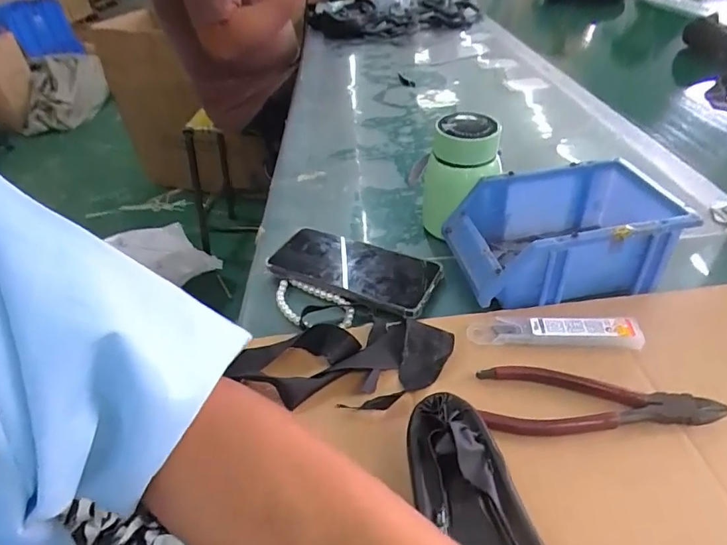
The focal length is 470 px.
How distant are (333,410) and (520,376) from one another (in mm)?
137

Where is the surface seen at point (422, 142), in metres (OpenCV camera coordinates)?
(0.094, -0.207, 0.741)

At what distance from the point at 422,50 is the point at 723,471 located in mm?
1573

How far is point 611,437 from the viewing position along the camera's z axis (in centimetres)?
30.4

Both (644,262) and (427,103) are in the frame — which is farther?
(427,103)

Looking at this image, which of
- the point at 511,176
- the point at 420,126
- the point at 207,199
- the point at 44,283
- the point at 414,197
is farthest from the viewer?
the point at 207,199

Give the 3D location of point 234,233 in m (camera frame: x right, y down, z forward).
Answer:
(-0.510, -0.154, 1.834)

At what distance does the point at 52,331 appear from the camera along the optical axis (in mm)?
162

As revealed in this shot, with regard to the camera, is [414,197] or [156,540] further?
[156,540]

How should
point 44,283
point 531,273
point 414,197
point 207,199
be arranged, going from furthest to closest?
point 207,199 → point 414,197 → point 531,273 → point 44,283

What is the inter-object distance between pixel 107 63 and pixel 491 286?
2.70 meters

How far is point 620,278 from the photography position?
0.41 m

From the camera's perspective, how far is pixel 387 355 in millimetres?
360

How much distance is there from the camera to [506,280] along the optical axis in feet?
1.28

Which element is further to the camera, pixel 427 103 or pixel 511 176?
pixel 427 103

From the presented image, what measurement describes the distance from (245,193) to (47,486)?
7.123 feet

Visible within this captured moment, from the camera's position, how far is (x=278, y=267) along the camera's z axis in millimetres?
463

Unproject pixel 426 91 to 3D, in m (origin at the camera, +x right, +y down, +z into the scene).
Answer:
(0.136, -0.394, 1.014)

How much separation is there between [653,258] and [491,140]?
176mm

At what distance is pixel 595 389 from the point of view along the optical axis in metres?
0.32

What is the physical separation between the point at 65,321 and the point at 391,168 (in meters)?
0.56

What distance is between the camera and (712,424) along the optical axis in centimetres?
30.2

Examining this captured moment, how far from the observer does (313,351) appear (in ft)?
1.22
